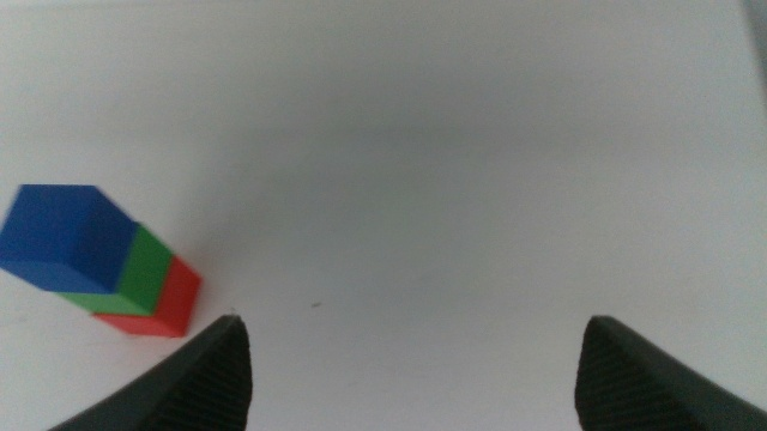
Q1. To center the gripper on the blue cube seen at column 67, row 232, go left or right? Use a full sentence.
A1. The blue cube seen at column 67, row 232 is positioned to the gripper's left.

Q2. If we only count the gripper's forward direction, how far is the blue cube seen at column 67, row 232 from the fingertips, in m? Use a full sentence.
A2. The approach-axis offset between the TCP and the blue cube seen at column 67, row 232 is 0.182 m.

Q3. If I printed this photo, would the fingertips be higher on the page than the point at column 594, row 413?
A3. Yes.

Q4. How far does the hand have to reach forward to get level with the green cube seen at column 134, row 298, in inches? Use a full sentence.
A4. The forward offset of the green cube seen at column 134, row 298 from the gripper's fingertips along the approach axis is 8.5 in.

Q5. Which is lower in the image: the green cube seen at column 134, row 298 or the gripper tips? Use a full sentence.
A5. In the image, the gripper tips appear lower than the green cube seen at column 134, row 298.

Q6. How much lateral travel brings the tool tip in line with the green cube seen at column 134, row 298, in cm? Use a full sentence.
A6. Relative to the jaws, the side-to-side position of the green cube seen at column 134, row 298 is 17.1 cm to the left.

